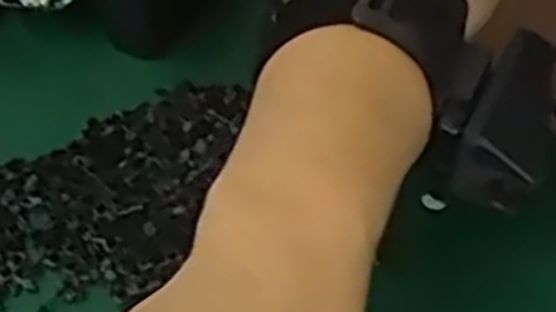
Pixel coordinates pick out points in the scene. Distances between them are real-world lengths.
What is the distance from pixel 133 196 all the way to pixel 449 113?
0.128 metres

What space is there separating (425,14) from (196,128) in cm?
11.9

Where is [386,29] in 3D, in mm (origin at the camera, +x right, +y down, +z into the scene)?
(34, -39, 298)

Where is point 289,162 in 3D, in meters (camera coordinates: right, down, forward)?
(0.003, 0.002, 0.279)

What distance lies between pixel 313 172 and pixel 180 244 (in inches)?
3.72

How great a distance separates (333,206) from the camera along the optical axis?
0.870ft

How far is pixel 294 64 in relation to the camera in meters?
0.305

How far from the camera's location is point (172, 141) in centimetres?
38.7

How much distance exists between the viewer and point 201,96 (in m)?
0.402

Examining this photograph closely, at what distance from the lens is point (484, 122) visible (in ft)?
0.997

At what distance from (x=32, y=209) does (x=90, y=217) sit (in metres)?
0.025

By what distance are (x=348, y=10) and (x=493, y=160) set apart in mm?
65

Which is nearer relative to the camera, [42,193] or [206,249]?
[206,249]

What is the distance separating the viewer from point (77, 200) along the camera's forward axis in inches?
14.61

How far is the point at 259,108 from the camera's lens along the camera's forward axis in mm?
306

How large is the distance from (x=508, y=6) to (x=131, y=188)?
0.514 feet

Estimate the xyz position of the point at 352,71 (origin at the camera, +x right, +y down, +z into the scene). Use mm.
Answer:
(23, -26, 292)

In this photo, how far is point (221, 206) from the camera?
0.281 m

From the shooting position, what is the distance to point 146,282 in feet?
1.124
